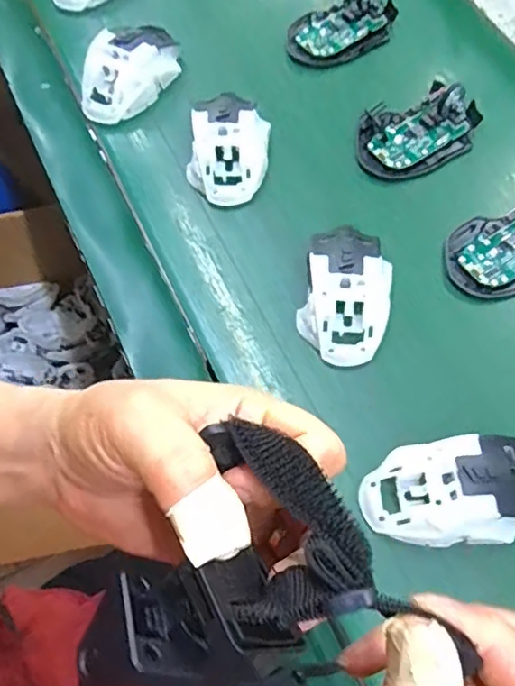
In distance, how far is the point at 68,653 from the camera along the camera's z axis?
40.9 centimetres

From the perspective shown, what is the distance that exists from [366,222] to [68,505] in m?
0.352

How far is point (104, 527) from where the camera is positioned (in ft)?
0.727

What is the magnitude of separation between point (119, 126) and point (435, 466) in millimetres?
413

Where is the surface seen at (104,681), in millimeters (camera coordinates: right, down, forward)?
(-45, 100, 163)

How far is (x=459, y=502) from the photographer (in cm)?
33.5

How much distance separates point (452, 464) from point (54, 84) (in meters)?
0.499

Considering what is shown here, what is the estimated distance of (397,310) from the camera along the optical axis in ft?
1.442

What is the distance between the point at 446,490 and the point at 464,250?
0.207 metres

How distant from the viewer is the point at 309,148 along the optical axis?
527mm

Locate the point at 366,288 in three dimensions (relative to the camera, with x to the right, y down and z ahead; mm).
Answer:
(79, -38, 420)

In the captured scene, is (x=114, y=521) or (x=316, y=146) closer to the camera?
(x=114, y=521)

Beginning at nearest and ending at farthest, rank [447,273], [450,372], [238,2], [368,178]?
1. [450,372]
2. [447,273]
3. [368,178]
4. [238,2]

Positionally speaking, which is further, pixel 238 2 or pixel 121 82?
pixel 238 2

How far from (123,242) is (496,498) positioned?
0.344m

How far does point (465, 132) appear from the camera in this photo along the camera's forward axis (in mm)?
522

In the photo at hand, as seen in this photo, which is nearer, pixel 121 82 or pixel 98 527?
pixel 98 527

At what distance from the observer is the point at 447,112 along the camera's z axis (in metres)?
0.525

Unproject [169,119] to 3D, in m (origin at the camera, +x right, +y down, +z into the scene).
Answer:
(-0.078, -0.197, 0.556)

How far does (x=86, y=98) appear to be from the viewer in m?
0.554

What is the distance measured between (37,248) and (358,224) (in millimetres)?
681

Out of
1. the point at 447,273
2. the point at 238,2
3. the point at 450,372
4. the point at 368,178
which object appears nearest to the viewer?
the point at 450,372

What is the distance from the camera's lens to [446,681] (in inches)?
5.43
